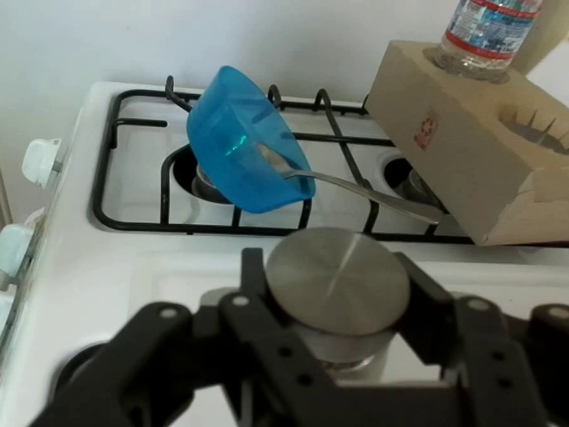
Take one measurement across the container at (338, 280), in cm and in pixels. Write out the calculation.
True size ≈ 4.7 cm
Edges: (289, 236), (388, 342)
Size in pixels = √((388 - 289)² + (342 - 236)²) = 145 px
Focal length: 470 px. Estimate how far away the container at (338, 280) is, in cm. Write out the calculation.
Distance = focal length × true size / size in pixels = 470 × 4.7 / 145 = 15.2 cm
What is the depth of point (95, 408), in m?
0.086
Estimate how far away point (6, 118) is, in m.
0.616
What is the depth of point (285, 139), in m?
0.418
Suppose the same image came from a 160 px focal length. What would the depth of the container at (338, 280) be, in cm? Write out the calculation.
Distance = focal length × true size / size in pixels = 160 × 4.7 / 145 = 5.2 cm
